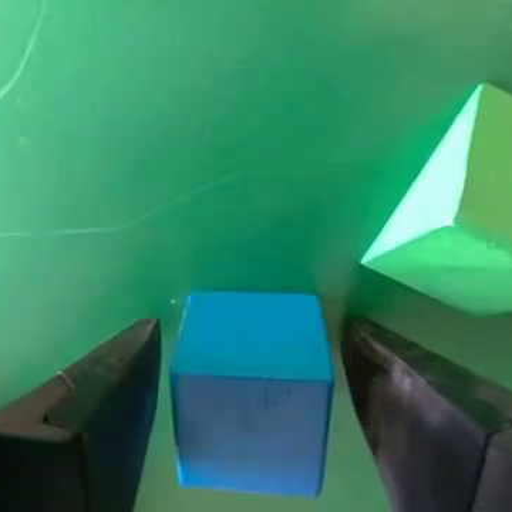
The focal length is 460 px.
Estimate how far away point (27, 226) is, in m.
0.100
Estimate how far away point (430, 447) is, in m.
0.072
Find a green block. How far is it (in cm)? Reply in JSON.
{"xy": [498, 199], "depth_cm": 7.0}
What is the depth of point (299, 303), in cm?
9.8
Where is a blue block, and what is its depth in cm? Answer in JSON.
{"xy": [252, 387], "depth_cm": 7.9}
